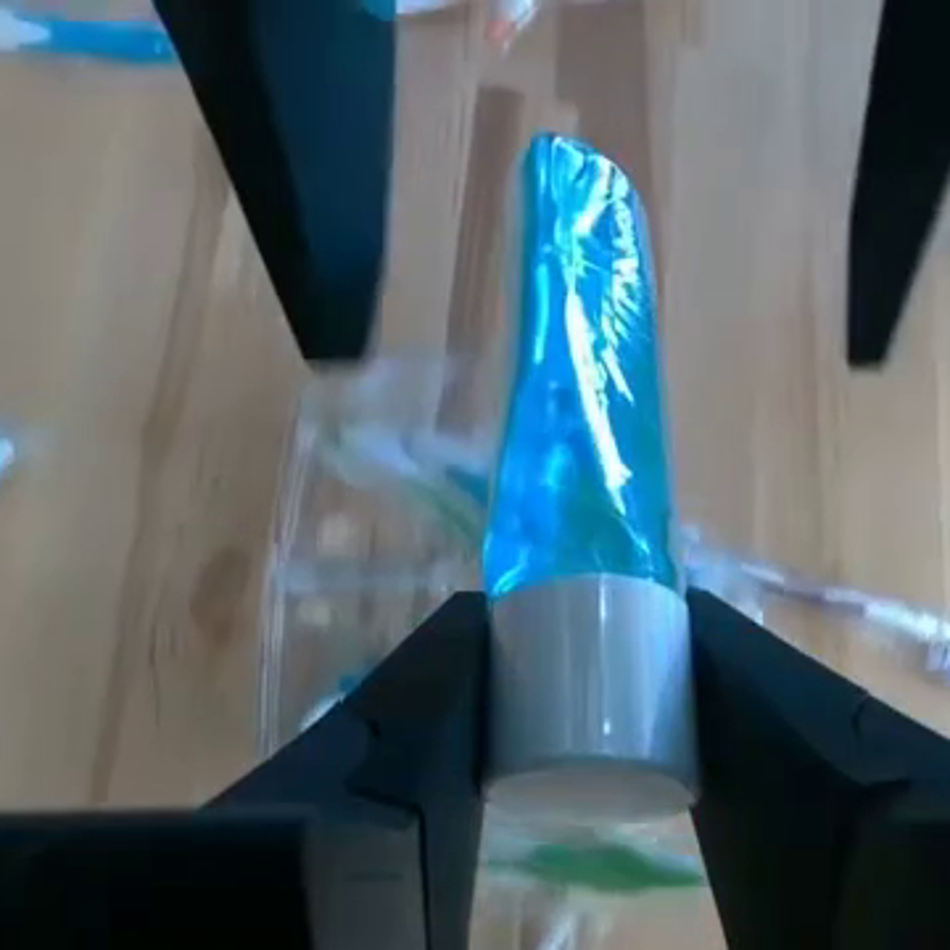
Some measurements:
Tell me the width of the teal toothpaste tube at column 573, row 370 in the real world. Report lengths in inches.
about 0.8 in

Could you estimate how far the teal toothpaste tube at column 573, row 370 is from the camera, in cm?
about 10.2 cm

